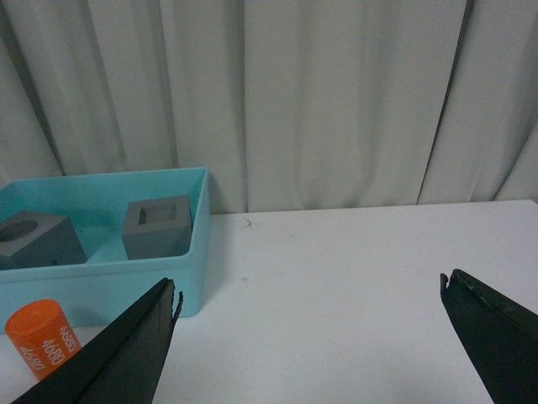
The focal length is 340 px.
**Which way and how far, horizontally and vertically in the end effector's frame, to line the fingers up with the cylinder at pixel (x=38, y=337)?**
Left 22.3 cm / down 19.0 cm.

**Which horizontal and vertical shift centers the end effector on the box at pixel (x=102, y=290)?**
Left 19.6 cm / down 19.8 cm.

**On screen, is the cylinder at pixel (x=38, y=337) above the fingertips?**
No.

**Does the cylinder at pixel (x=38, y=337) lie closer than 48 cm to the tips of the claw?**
Yes.

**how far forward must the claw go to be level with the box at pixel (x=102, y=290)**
19.7 cm.

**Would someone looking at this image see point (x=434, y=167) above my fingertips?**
Yes.

